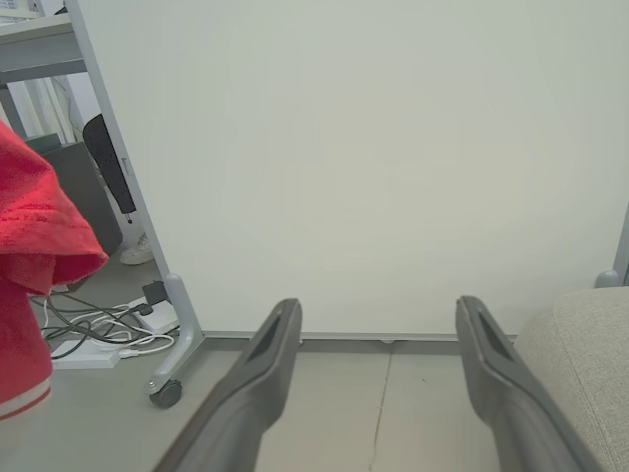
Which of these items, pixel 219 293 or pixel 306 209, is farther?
pixel 219 293

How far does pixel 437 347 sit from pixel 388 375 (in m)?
0.157

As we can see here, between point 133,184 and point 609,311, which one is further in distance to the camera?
point 133,184

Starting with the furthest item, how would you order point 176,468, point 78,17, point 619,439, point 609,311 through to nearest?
point 78,17 > point 609,311 > point 619,439 > point 176,468

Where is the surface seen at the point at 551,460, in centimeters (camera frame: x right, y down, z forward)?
(3.8, 3.6, 5.3)

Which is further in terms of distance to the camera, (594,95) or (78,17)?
(78,17)

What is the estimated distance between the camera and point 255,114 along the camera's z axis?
29.15 inches

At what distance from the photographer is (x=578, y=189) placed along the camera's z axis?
2.100 ft

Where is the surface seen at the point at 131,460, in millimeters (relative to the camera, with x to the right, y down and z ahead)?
(-357, 438, 756)

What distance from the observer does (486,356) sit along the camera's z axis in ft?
0.254

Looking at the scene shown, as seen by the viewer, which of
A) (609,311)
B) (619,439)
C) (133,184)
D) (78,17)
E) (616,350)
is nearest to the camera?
(619,439)

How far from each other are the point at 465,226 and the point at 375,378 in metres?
0.401

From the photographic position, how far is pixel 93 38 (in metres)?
0.762

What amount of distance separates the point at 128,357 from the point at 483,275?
944mm

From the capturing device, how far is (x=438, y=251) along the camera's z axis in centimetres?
75.3

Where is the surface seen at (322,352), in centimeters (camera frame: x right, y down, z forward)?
(1.9, 29.7, 96.2)

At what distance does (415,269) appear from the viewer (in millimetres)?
784

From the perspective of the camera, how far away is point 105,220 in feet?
6.191

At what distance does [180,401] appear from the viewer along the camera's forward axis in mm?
890

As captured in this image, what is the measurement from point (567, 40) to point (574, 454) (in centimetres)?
70.9

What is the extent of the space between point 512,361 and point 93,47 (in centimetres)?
89.0

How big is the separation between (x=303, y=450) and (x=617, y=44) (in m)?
0.874

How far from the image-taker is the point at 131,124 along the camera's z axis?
81.2 centimetres
